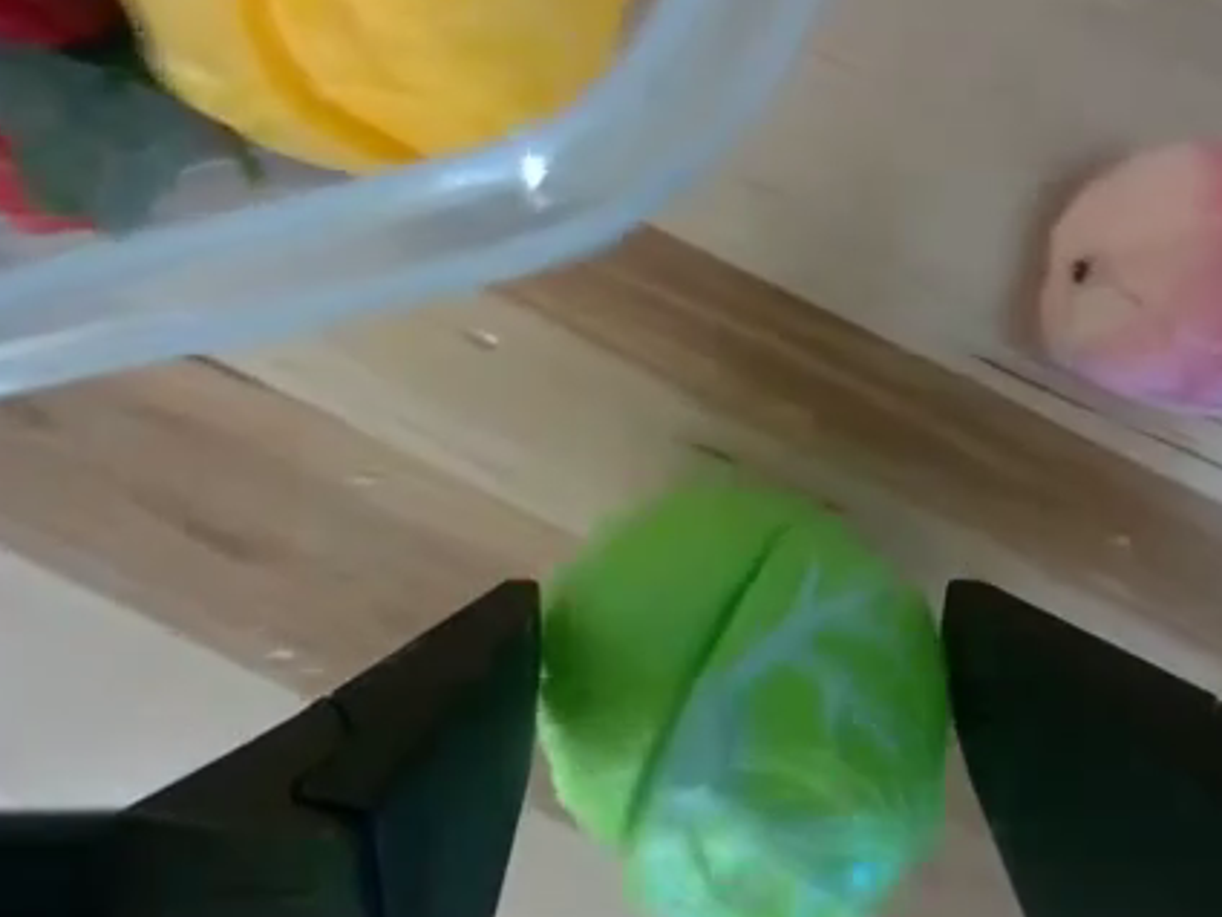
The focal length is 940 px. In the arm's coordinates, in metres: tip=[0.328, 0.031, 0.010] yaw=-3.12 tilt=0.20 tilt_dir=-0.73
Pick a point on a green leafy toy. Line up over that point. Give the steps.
Green leafy toy: at (739, 719)
Where the gripper would land: (762, 630)
Error right in the image ≈ -0.001 m
Error up in the image ≈ 0.000 m
Image right, in the arm's axes = (cos(yaw), sin(yaw)) = (cos(-3.12), sin(-3.12)) = (-1.000, -0.022)
Image up, in the arm's axes = (-sin(yaw), cos(yaw)) = (0.022, -1.000)
Move = error right · image right + error up · image up = -0.001 · (-1.000, -0.022) + 0.000 · (0.022, -1.000) = (0.001, 0.000) m
Target = tip + move = (0.328, 0.031) + (0.001, 0.000) = (0.329, 0.031) m
Length of the move = √(0.001² + 0.000²) = 0.001 m
Lined up already (within 0.02 m)? 0.001 < 0.02, so yes
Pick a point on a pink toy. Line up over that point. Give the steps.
Pink toy: at (1200, 269)
Where the gripper would land: (762, 630)
Error right in the image ≈ 0.044 m
Error up in the image ≈ 0.041 m
Image right, in the arm's axes = (cos(yaw), sin(yaw)) = (cos(-3.12), sin(-3.12)) = (-1.000, -0.022)
Image up, in the arm's axes = (-sin(yaw), cos(yaw)) = (0.022, -1.000)
Move = error right · image right + error up · image up = 0.044 · (-1.000, -0.022) + 0.041 · (0.022, -1.000) = (-0.043, -0.042) m
Target = tip + move = (0.328, 0.031) + (-0.043, -0.042) = (0.285, -0.011) m
Length of the move = √((-0.043)² + (-0.042)²) = 0.060 m
Lined up already (within 0.02 m)? 0.060 ≥ 0.02, so no
